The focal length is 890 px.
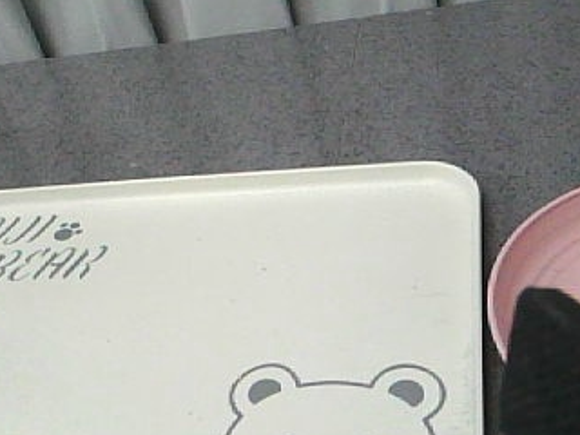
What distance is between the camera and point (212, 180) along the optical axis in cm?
60.1

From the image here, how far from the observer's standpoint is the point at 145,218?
0.60 m

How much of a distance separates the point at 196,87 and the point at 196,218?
193 millimetres

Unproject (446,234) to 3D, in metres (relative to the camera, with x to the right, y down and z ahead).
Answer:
(0.089, 0.009, 0.520)

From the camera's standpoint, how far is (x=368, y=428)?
1.405ft

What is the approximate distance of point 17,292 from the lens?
1.848 ft

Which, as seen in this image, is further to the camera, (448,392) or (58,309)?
(58,309)

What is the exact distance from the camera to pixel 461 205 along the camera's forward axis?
536 millimetres

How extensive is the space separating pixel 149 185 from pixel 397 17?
290 millimetres

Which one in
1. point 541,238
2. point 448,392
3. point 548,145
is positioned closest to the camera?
point 448,392

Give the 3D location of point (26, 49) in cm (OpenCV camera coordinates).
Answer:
(-25.8, -16.4, 85.6)

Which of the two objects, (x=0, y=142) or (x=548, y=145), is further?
(x=0, y=142)

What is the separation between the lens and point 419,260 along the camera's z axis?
51.0 cm

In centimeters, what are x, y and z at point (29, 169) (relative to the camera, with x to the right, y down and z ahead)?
(-20.3, -3.7, 69.0)

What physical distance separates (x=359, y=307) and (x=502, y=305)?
0.08 m

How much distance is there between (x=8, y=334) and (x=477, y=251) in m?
0.28

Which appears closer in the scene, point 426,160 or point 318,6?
point 426,160

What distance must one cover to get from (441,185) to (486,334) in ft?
0.41

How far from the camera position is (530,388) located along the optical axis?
119 millimetres

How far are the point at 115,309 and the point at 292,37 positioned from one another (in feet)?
1.14

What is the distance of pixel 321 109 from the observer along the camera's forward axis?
672 millimetres

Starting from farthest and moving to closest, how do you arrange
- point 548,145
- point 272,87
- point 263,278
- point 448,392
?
1. point 272,87
2. point 548,145
3. point 263,278
4. point 448,392

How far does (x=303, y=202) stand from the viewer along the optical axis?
57.3 centimetres
